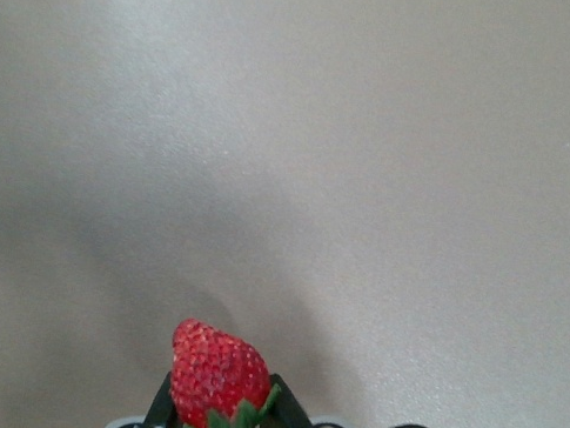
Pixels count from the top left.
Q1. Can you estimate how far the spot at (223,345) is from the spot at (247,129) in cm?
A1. 8.8 centimeters

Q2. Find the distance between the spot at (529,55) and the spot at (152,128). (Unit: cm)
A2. 15.5 centimeters

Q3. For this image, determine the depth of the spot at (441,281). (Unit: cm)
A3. 17.4 centimeters

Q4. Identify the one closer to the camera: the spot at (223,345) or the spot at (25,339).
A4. the spot at (223,345)

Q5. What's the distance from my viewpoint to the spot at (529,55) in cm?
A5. 19.1 centimeters

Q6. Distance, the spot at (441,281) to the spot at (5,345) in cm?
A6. 16.8 centimeters

